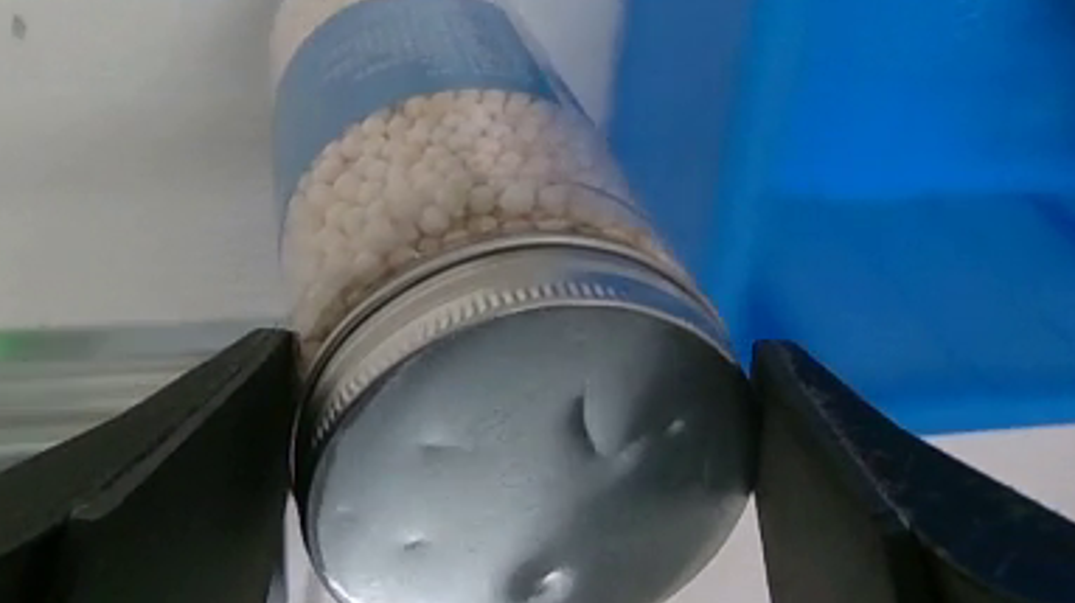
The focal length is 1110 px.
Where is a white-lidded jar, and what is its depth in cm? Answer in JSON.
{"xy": [523, 436], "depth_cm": 12.7}
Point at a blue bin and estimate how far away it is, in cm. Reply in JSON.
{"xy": [924, 172], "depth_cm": 37.6}
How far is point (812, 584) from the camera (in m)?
0.108
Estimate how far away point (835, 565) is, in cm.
9.8
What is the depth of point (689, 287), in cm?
13.7
